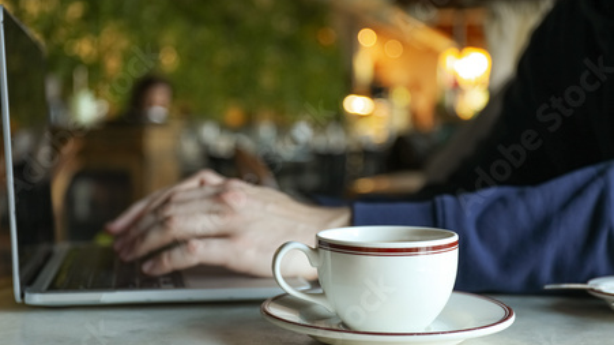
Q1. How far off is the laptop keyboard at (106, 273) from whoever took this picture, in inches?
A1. Approximately 38.3 inches

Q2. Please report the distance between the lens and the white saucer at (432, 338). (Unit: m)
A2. Approximately 0.725 metres

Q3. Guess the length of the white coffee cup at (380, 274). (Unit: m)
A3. Approximately 0.107 metres

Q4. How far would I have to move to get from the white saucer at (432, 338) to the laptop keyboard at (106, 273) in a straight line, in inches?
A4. Approximately 13.0 inches

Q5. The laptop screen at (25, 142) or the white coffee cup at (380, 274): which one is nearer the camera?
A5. The white coffee cup

